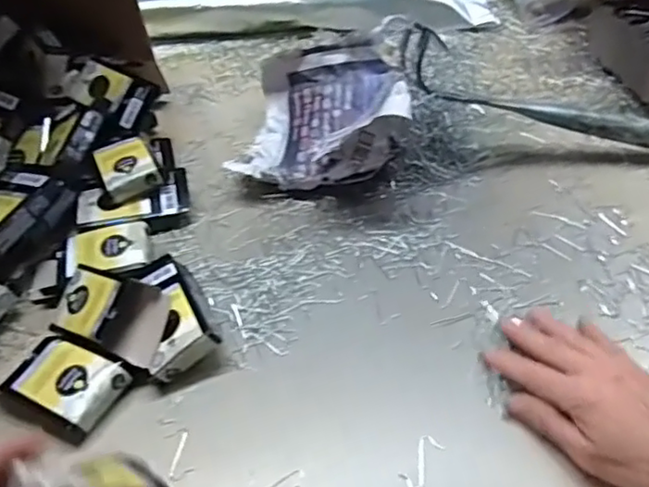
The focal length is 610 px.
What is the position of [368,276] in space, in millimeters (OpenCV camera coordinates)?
(37, 27, 512)

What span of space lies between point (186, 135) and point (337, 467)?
41.0cm

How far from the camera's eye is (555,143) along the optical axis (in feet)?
1.973

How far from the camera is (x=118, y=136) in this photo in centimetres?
61.0

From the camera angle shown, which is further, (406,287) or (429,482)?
(406,287)

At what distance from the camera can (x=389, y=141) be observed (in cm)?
58.2

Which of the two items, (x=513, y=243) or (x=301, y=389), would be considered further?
(x=513, y=243)

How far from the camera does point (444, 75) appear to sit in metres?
0.702

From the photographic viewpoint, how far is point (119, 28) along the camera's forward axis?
68.2 centimetres

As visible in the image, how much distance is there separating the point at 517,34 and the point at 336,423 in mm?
548

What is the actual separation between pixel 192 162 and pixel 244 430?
1.006 ft

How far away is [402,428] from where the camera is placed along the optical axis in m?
0.419

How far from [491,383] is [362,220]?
0.193 m

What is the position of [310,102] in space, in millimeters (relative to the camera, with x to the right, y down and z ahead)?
(-14, -148, 634)

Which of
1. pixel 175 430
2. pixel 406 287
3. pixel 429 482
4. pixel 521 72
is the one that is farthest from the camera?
pixel 521 72

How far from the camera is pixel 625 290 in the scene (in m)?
0.473

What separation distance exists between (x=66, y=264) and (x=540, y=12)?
61.2cm

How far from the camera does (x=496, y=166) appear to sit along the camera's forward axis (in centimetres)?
59.3

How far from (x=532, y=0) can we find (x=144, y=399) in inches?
25.44

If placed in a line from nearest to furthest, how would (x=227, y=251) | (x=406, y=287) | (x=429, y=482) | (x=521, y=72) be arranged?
(x=429, y=482) < (x=406, y=287) < (x=227, y=251) < (x=521, y=72)

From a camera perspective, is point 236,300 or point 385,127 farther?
point 385,127

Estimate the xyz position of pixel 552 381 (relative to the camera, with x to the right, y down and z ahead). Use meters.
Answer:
(0.149, 0.090, 0.399)

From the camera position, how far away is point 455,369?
0.441 m
